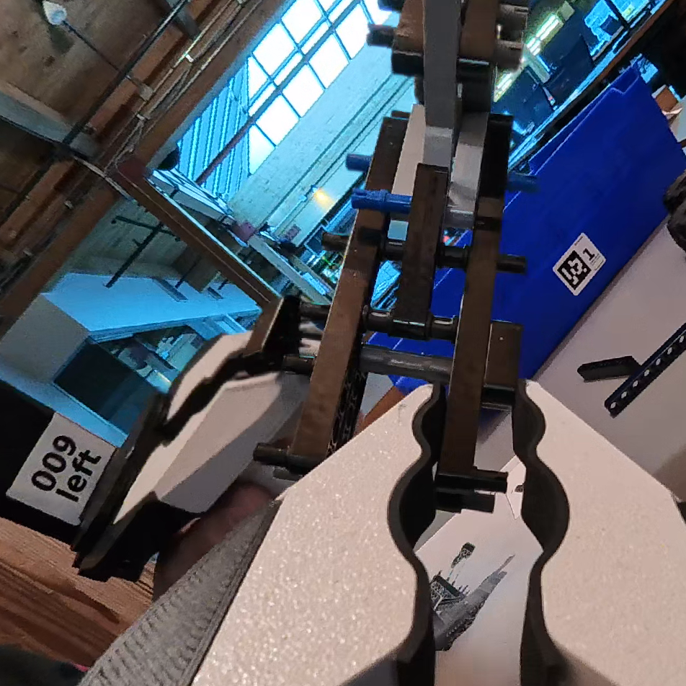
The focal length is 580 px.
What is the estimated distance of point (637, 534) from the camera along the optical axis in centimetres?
7.5

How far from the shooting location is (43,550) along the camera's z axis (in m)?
0.891

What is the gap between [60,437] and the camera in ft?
0.891

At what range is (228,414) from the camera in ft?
0.560

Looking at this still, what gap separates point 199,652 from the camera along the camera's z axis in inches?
2.76

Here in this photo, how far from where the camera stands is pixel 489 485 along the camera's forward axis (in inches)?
4.93

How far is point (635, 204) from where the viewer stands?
0.451 meters
